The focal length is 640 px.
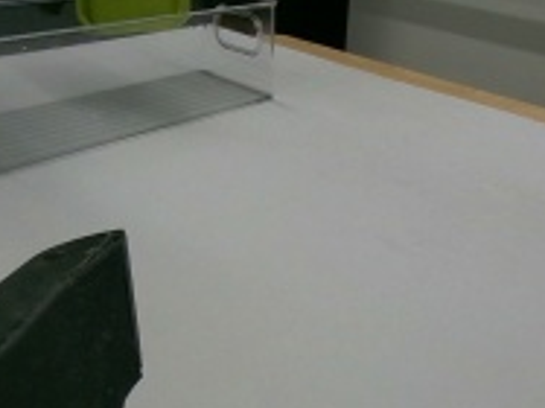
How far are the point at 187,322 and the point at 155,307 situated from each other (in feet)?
0.058

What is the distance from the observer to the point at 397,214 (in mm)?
329

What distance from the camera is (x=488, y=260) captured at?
0.940ft

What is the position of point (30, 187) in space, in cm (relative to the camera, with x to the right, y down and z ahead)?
(-12.7, -0.8, 36.2)

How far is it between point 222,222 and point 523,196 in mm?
168

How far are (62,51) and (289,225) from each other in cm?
16.6

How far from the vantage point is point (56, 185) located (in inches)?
14.32

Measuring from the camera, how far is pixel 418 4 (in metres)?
1.702

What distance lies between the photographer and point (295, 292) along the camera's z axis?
0.269m

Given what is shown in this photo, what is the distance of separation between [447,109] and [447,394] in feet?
1.012

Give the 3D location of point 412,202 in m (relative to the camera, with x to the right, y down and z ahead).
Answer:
(0.077, -0.001, 0.340)

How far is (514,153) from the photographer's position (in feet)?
1.318

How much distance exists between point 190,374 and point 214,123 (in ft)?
0.824

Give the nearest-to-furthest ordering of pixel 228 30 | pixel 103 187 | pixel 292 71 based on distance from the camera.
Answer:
pixel 103 187 → pixel 228 30 → pixel 292 71

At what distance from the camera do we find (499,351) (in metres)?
0.230

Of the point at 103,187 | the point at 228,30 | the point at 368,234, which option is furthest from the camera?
the point at 228,30

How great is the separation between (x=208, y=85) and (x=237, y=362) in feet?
0.864

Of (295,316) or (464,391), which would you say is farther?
(295,316)

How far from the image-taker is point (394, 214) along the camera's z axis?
1.079 feet

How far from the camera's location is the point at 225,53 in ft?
1.484

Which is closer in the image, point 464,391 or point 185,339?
point 464,391

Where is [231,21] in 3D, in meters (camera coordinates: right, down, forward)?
(-0.026, -0.124, 0.444)

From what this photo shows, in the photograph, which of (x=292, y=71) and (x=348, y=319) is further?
(x=292, y=71)
